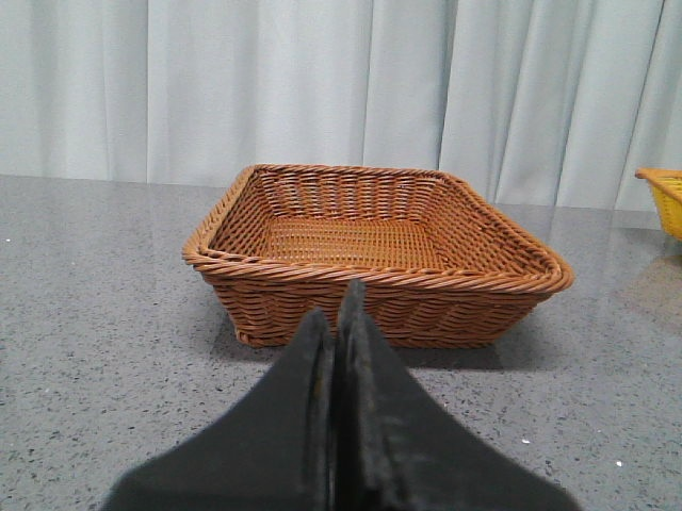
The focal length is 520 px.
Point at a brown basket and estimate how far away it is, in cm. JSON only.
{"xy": [378, 278], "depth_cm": 29.8}
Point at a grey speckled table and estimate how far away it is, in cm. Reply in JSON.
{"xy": [96, 351], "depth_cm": 32.6}
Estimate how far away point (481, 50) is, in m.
0.732
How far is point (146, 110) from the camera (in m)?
0.750
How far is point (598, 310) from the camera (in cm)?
43.5
